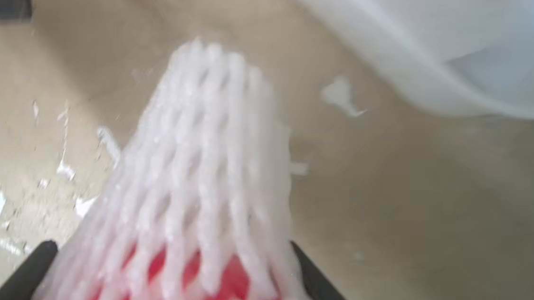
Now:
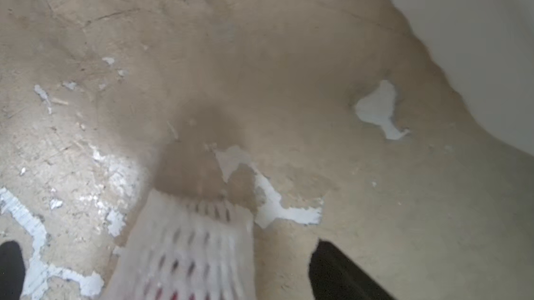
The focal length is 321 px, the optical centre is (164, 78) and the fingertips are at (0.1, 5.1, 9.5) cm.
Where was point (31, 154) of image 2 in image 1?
[123, 108]
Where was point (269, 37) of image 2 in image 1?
[260, 48]
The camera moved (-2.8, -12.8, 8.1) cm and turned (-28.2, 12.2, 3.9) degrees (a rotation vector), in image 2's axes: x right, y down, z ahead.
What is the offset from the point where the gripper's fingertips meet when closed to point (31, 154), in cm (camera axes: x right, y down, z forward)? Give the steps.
In image 1: (123, 108)
Lens distortion: small
Corrected for the turn = (123, 108) rotated by (28.2, -12.2, -3.9) degrees = (39, -55)
Disparity in y = -55 - 154 = -209 px
Pixels from centre = -55 - 78 = -133 px
Depth = (focal length * move down - pixels from centre * move ahead) / disparity = (321 * (-12.8) - (-133) * 8.1) / (-209) = (-4108.8 - (-1077.3)) / (-209) = -3031.5 / (-209) = 14.5 cm
Right of the camera ≈ -6.0 cm
Down from the camera ≈ 3.2 cm
Offset = (right, down, depth) - fingertips = (-6.0, 3.2, 14.5) - (0.1, 5.1, 9.5) = (-6.1, -1.9, 5.0) cm
Would the fingertips close on that exact spot? no
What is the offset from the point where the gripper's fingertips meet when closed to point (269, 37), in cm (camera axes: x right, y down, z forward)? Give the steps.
In image 1: (260, 48)
Lens distortion: small
Corrected for the turn = (260, 48) rotated by (28.2, -12.2, -3.9) degrees = (190, -135)
Disparity in y = -135 - 37 = -172 px
Pixels from centre = -135 - 78 = -213 px
Depth = (focal length * move down - pixels from centre * move ahead) / disparity = (321 * (-12.8) - (-213) * 8.1) / (-172) = (-4108.8 - (-1725.3)) / (-172) = -2383.5 / (-172) = 13.9 cm
Right of the camera ≈ 4.5 cm
Down from the camera ≈ -1.6 cm
Offset = (right, down, depth) - fingertips = (4.5, -1.6, 13.9) - (0.1, 5.1, 9.5) = (4.4, -6.7, 4.4) cm
Would the fingertips close on that exact spot? no
